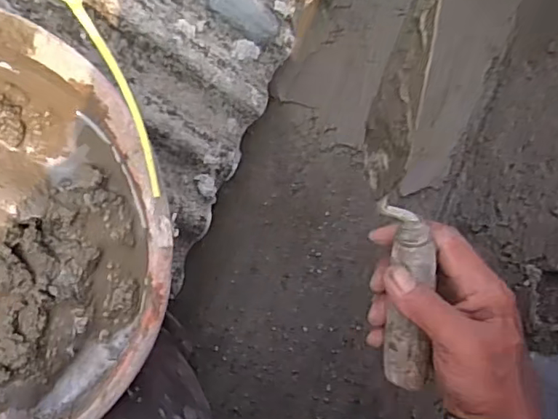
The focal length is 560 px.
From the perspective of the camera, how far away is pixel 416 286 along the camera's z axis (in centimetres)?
40.4

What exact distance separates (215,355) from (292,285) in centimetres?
13.4

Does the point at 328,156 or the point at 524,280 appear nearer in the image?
the point at 524,280

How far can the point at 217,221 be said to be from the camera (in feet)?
2.32

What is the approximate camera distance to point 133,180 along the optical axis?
37.2cm

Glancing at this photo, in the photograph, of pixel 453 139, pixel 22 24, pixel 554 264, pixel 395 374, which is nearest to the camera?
pixel 22 24

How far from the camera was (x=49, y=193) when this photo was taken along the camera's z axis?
34.8cm

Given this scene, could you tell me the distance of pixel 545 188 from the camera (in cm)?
63.5

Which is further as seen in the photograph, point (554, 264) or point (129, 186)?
point (554, 264)

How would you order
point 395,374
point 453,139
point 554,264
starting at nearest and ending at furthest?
1. point 395,374
2. point 554,264
3. point 453,139

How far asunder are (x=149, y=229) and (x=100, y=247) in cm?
3.6

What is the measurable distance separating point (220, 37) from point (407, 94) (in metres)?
0.32

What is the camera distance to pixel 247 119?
651 mm

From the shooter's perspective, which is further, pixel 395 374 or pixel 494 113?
pixel 494 113

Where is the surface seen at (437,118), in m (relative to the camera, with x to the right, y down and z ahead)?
(0.203, -0.117, 0.797)

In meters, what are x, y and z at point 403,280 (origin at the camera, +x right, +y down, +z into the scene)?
(0.083, 0.050, 0.399)

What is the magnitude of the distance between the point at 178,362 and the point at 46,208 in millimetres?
192

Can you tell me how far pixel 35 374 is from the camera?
1.146 ft

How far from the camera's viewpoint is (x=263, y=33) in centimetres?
64.0

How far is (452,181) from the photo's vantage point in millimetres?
776

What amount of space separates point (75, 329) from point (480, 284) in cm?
27.6

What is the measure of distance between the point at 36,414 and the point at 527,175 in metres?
0.56

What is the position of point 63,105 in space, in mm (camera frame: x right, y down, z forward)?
(-140, -68, 351)
